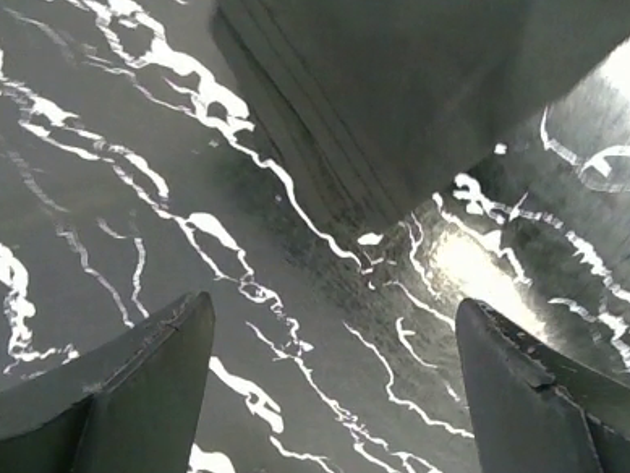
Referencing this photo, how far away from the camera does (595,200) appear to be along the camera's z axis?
0.246 m

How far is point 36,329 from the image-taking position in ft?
1.140

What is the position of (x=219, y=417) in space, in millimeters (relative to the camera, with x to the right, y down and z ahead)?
(-48, 92, 325)

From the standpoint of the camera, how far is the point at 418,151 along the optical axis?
0.262 meters

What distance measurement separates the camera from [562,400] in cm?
8.6

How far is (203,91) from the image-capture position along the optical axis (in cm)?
28.6

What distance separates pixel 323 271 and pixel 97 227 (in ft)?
0.388

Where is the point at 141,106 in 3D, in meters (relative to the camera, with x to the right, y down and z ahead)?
(-0.080, -0.061, 0.297)

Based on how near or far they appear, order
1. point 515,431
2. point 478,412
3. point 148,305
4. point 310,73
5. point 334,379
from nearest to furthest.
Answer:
point 515,431
point 478,412
point 310,73
point 334,379
point 148,305

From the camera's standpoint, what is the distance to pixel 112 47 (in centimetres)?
29.4

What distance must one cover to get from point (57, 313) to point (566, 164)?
0.264m

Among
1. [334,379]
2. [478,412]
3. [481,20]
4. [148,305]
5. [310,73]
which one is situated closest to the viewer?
[478,412]

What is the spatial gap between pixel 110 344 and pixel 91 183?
0.223 m

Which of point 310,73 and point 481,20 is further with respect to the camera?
point 310,73

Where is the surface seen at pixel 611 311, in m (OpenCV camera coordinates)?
(0.122, 0.031, 0.254)

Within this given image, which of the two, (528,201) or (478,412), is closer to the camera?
(478,412)

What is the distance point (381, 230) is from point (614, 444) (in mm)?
209

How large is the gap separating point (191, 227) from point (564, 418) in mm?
243

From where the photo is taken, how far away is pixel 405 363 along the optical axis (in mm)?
287

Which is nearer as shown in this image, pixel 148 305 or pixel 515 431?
pixel 515 431

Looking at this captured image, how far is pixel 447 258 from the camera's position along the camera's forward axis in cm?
26.9

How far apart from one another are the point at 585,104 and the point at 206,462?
0.253 meters

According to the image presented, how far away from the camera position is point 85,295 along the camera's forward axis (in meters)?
0.332
